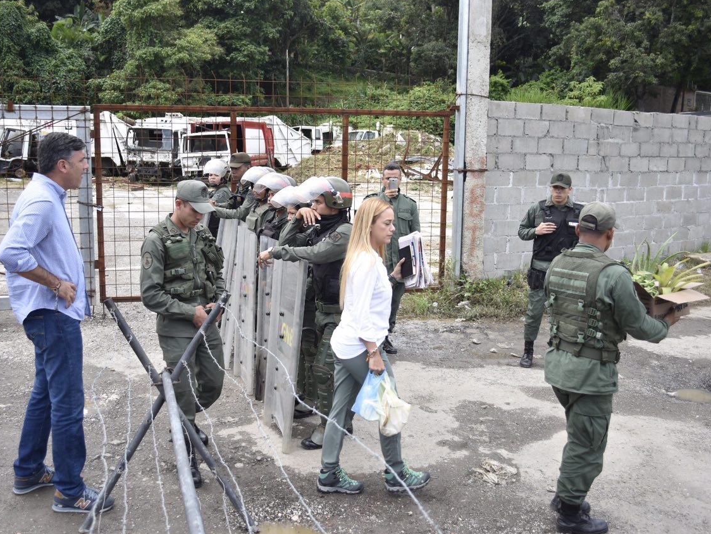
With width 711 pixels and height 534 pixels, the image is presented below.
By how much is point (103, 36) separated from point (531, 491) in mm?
31157

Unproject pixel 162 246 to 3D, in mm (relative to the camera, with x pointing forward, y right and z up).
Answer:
(3984, -1188, 125)

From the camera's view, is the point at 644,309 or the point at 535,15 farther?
the point at 535,15

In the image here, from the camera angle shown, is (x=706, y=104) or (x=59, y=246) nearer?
(x=59, y=246)

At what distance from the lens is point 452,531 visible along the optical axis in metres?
3.68

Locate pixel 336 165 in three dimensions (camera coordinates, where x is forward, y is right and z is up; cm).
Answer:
(1997, -58, 312)

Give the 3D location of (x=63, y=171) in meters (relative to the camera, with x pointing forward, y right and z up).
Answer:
(3.49, -1.59, 0.52)

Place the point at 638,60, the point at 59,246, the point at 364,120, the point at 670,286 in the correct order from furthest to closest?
the point at 638,60 > the point at 364,120 > the point at 670,286 > the point at 59,246

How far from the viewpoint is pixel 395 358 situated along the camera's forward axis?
6.67m

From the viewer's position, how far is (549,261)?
634cm

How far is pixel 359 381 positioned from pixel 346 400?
0.21 metres

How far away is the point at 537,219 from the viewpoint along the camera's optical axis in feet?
21.5

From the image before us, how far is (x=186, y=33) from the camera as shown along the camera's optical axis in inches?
1079

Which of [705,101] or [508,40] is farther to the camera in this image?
[508,40]

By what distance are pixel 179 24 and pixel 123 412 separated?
27006 mm

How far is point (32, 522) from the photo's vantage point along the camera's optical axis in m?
3.57

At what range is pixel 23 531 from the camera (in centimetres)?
349

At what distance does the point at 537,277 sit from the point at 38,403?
182 inches

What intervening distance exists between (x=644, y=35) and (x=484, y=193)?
20.3m

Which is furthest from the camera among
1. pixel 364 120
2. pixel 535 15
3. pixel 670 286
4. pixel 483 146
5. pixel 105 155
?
pixel 535 15

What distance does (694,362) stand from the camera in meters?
6.98

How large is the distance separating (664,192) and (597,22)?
681 inches

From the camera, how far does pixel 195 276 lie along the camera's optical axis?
4.16 m
